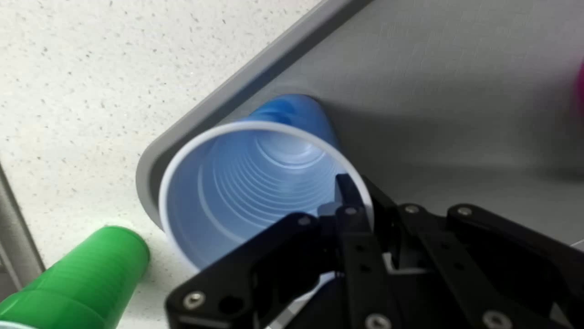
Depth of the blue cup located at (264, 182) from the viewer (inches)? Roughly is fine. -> roughly 9 in
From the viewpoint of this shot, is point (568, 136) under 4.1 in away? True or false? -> false
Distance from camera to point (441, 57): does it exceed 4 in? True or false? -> true
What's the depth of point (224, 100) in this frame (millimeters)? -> roughly 236 mm
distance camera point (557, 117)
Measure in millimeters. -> roughly 239 mm
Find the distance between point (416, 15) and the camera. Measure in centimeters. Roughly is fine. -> roughly 22 cm
